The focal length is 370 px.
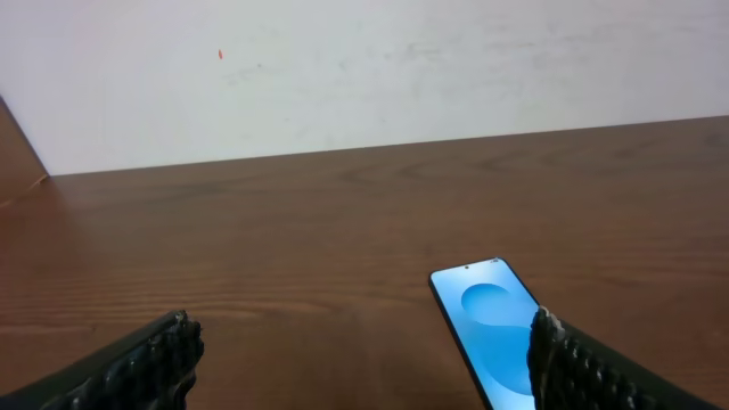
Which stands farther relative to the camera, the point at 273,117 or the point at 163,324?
the point at 273,117

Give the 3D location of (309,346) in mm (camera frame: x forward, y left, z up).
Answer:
(290, 46, -111)

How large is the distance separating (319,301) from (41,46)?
0.564m

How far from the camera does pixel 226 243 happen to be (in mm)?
421

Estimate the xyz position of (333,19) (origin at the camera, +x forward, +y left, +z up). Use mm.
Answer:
(519, 48, 261)

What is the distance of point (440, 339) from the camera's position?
0.937 feet

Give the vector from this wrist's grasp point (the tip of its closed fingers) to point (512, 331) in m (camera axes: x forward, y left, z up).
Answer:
(0.178, -0.108, -0.060)

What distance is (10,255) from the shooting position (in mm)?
438

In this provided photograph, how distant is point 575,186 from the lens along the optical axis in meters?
0.458

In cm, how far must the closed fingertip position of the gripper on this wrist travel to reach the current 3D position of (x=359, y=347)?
20.6

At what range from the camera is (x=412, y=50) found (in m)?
0.543

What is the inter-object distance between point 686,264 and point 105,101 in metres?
0.763

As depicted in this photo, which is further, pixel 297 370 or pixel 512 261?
pixel 512 261

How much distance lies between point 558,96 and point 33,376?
70.8cm

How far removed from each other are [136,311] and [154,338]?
31.6 cm

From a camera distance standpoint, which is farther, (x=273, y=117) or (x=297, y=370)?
(x=273, y=117)

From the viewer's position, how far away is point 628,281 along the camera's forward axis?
31.7 cm

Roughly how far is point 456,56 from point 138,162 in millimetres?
545

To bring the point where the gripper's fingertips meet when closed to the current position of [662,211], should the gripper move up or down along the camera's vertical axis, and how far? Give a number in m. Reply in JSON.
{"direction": "up", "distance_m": 0.027}

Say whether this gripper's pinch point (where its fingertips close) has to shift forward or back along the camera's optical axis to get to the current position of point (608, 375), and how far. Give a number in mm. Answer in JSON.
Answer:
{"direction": "back", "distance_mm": 25}

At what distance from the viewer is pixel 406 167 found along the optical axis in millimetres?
541

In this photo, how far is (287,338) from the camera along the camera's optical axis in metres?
0.299

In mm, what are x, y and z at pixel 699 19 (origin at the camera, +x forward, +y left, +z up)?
(532, -482, 269)

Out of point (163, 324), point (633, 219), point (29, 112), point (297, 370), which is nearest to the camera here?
point (163, 324)

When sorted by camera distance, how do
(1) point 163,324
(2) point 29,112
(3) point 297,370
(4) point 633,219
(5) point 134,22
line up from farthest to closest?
(2) point 29,112 → (5) point 134,22 → (4) point 633,219 → (3) point 297,370 → (1) point 163,324

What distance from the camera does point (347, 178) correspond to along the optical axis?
529mm

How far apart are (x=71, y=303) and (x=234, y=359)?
0.653 ft
